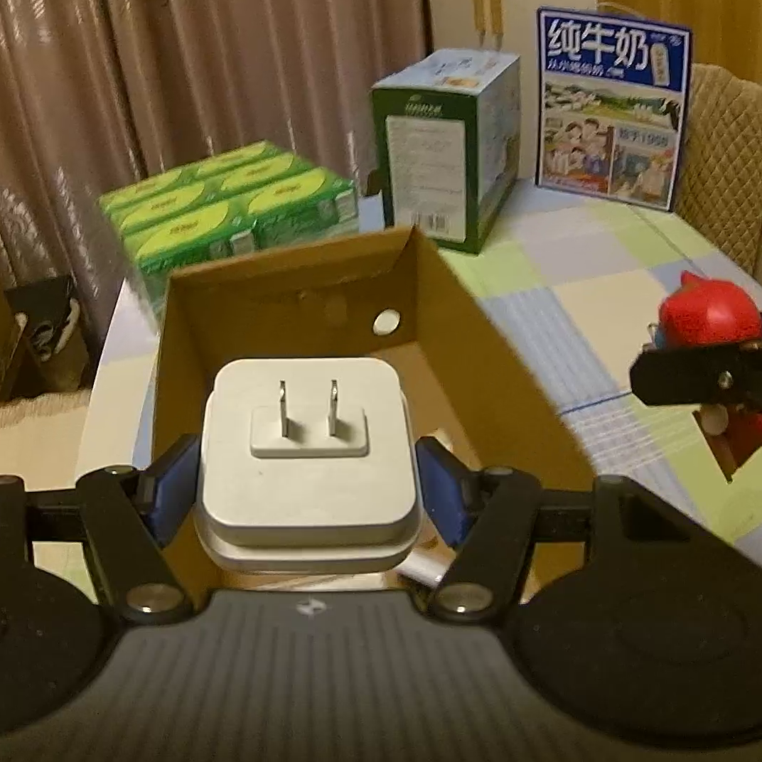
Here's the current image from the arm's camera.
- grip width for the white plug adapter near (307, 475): 5.5 centimetres
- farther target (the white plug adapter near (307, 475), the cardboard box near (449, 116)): the cardboard box
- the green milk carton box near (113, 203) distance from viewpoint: 65.3 centimetres
